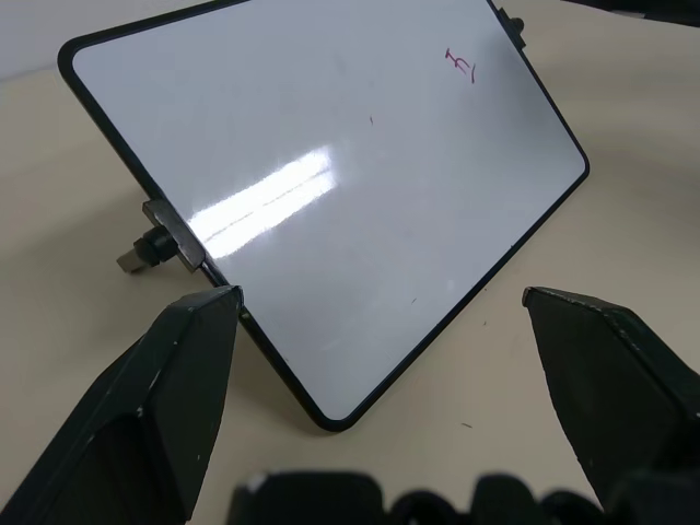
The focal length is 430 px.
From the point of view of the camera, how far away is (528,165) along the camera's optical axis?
27.1 cm

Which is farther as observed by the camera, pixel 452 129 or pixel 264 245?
pixel 452 129

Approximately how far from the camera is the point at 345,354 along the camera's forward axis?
0.180 metres

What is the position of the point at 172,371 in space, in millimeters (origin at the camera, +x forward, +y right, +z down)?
(65, -27, 16)

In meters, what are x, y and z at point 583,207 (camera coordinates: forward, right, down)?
(0.280, 0.154, -0.038)

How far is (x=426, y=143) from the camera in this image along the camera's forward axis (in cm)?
23.1

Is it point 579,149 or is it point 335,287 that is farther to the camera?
point 579,149

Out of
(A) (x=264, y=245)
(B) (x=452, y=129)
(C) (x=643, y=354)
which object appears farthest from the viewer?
(B) (x=452, y=129)

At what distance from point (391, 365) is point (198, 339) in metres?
0.128

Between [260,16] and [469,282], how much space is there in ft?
0.537

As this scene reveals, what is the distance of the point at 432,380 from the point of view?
0.200 m

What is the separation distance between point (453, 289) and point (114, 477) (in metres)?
0.183

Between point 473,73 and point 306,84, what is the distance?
11.7 centimetres

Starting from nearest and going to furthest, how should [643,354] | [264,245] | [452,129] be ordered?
[643,354] → [264,245] → [452,129]

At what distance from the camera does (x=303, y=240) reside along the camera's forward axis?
184 millimetres

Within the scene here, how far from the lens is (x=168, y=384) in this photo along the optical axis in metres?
0.064

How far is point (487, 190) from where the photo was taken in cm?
24.7

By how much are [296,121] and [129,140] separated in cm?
7.1

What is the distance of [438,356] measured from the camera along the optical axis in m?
0.210

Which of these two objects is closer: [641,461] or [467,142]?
[641,461]

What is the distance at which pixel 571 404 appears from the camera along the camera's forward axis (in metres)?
0.085

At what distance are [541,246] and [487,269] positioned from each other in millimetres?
48

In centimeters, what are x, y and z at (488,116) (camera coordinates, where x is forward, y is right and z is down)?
(26.0, 8.5, -9.0)
